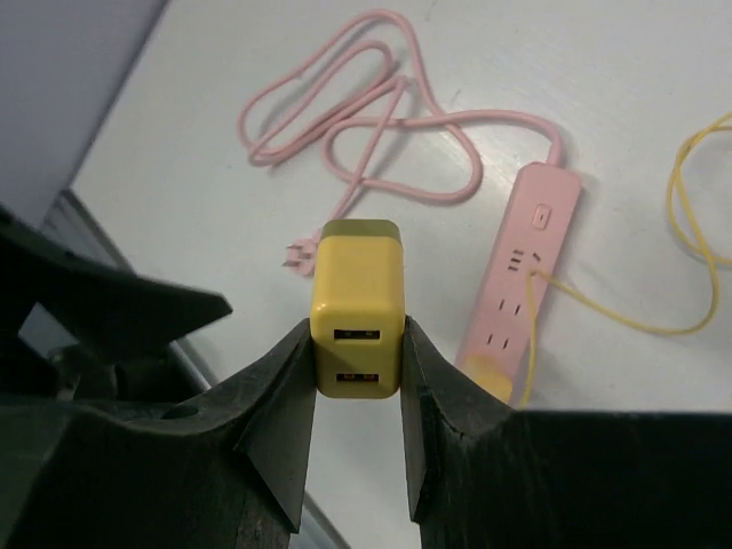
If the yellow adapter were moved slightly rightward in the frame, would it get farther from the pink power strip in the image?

no

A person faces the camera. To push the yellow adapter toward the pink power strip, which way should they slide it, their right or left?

left

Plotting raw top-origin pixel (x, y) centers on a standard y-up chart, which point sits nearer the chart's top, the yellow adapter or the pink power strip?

the yellow adapter

